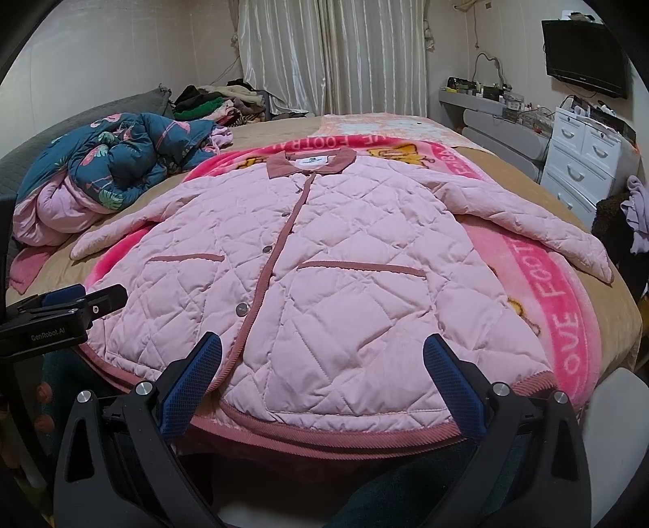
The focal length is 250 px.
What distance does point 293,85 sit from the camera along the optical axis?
2308mm

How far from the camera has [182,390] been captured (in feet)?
0.234

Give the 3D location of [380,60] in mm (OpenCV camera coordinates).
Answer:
(641, -2294, 2012)

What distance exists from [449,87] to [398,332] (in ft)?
10.557

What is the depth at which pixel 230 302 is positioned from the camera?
25.5 centimetres

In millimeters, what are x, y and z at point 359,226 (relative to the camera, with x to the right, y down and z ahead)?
(52, -57, 349)

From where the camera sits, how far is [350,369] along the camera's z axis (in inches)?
7.25

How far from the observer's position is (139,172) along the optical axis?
0.768 metres

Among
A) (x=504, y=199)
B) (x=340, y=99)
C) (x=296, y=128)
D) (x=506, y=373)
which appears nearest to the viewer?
(x=506, y=373)

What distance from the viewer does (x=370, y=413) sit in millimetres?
159

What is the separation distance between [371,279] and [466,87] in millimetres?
3065

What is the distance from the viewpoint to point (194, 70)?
2.073 m

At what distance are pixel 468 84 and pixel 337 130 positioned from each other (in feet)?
7.425

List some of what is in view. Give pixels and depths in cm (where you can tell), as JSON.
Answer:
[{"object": "bright pink blanket", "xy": [544, 293]}, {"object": "wall television", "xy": [584, 53]}, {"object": "large pink quilted jacket", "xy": [345, 252], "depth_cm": 29.8}]

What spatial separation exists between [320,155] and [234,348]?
23.45 inches

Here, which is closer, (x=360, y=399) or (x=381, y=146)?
(x=360, y=399)

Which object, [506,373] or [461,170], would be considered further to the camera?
[461,170]

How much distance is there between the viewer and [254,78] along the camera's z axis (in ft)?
7.163
